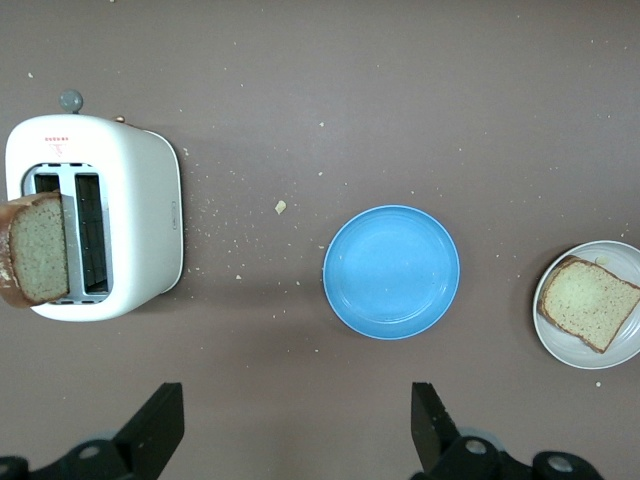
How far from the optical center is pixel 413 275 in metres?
0.580

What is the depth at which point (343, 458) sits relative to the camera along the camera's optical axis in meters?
0.623

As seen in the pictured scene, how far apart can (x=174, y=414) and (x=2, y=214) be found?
31.4 cm

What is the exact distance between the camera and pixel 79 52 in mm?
532

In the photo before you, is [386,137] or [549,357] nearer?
[386,137]

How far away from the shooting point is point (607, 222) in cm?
58.4

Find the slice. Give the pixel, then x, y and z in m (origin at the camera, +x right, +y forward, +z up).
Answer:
[588,303], at (0.398, 0.577, -0.089)

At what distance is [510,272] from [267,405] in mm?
430

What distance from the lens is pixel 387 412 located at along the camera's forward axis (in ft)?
2.016

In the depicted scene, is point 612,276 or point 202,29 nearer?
point 202,29

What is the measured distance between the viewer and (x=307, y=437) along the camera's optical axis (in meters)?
0.617

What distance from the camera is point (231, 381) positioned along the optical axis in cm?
60.2

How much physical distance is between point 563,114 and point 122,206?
1.974 ft

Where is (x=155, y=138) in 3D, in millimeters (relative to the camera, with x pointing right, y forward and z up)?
(-217, 500, 137)

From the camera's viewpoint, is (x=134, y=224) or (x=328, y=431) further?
(x=328, y=431)

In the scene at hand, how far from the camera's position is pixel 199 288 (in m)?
0.581

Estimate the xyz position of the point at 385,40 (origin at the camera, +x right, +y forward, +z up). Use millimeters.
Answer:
(87, 540, 286)

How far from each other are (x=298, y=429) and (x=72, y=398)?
0.356m
